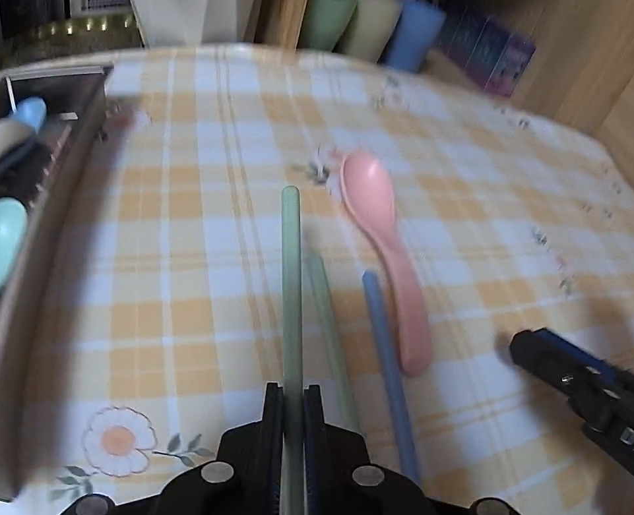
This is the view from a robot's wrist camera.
Depth to the point at (166, 461), please. (in inches)
=> 5.4 inches
For the point at (410, 51) and the green chopstick at (291, 281), whose distance to the camera is larger?
=> The point at (410, 51)
is the blue chopstick at (390, 374) closer than 10 inches to the camera
True or false?
=> True
Please compute the straight-line distance between the point at (131, 451) and the green chopstick at (291, 281). (in inches)
=> 3.7 inches
Depth of the pink spoon at (383, 242) from the viewer, in inches?
=> 9.3 inches
how far is the point at (227, 134) from the pink spoon at (383, 242) in real life
(in inches)
=> 5.5 inches
The point at (60, 37) or the metal tray at (10, 380): which one is nearer the camera?
=> The metal tray at (10, 380)
